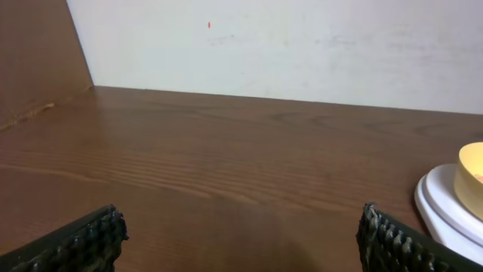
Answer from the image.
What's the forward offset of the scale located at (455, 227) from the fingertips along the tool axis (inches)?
Approx. 4.7 in.

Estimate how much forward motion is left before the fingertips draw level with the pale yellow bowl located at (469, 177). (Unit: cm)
Approx. 13.8 cm.

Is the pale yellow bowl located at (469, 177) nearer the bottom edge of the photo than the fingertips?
No.

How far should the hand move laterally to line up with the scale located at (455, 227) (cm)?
That's 22.5 cm right.

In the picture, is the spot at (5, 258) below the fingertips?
Yes.

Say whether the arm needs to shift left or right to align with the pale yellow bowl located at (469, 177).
Pretty sure it's right.

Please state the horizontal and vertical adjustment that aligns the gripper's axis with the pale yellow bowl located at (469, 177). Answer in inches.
The gripper should go 9.2 in right and 3.0 in down.

